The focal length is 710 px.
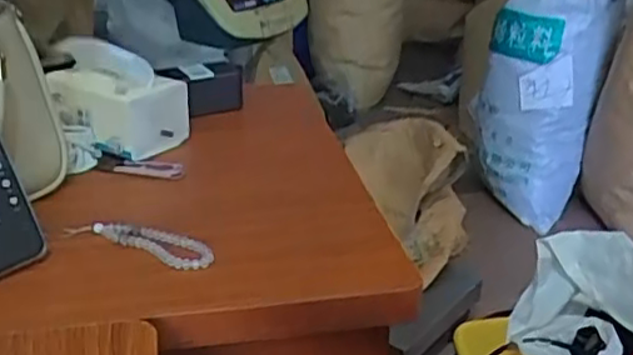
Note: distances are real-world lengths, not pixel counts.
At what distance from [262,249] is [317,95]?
1634 mm

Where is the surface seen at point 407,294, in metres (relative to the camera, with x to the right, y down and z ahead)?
(0.068, 0.088, 0.541)

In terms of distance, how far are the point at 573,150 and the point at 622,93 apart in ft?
0.595

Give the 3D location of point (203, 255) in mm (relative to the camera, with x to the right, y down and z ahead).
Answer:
(-89, 61, 556)

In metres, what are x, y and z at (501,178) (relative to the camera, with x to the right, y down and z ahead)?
(0.449, 0.001, 1.740)

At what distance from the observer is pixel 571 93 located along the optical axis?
1.594 metres

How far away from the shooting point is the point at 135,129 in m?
0.706

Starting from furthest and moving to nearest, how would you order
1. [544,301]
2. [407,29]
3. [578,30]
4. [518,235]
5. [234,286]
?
1. [407,29]
2. [518,235]
3. [578,30]
4. [544,301]
5. [234,286]

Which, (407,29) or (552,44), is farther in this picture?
(407,29)

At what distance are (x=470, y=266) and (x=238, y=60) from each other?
30.26 inches

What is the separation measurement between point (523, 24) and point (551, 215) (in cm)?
46.3

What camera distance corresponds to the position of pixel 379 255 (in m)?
0.579

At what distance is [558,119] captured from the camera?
1.623 m

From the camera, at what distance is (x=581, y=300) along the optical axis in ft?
2.612

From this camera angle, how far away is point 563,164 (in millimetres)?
1663

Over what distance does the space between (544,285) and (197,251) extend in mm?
418

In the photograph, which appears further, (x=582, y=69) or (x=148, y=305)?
(x=582, y=69)

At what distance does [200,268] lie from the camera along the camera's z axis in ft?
1.799

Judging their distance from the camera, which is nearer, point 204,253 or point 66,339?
point 66,339

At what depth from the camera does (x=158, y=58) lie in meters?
1.884

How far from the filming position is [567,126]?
1.631m

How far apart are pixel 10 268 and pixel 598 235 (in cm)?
59.0

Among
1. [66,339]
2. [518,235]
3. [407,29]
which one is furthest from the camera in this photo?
[407,29]
